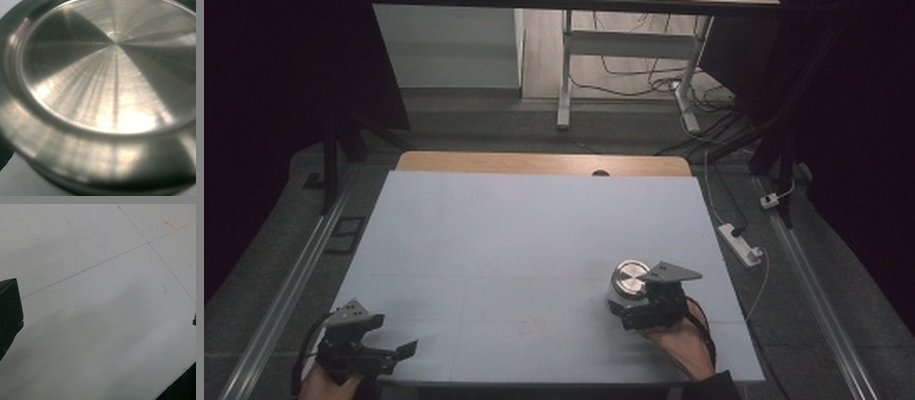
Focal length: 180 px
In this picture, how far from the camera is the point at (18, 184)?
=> 122 mm
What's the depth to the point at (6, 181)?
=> 123 mm
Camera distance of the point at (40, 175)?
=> 125 mm
